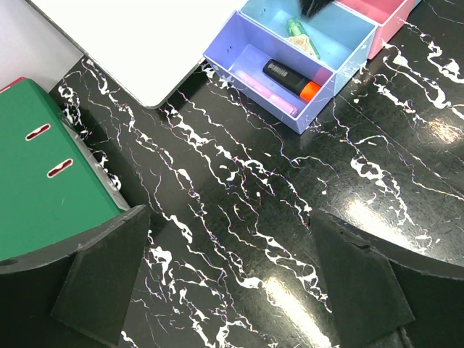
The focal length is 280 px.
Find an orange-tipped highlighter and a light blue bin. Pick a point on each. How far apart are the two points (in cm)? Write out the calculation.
Orange-tipped highlighter: at (295, 83), depth ≈ 39.8 cm
Light blue bin: at (342, 35), depth ≈ 38.6 cm
Offset across the image ≈ 8.8 cm
Depth offset = 39.8 - 38.6 = 1.2 cm
Distance = sqrt(offset across the image^2 + depth offset^2) = sqrt(8.8^2 + 1.2^2) = 8.9 cm
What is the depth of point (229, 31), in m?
0.396
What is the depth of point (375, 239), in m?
0.099
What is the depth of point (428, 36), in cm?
38.3
